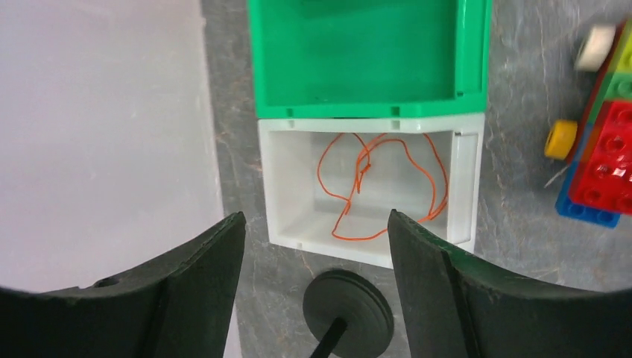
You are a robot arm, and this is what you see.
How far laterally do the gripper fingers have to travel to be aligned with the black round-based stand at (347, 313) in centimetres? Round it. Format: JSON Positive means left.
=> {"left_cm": -3}
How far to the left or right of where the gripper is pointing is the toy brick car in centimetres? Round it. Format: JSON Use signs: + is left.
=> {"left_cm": -17}
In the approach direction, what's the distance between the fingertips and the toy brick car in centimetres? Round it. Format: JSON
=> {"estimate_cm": 6}
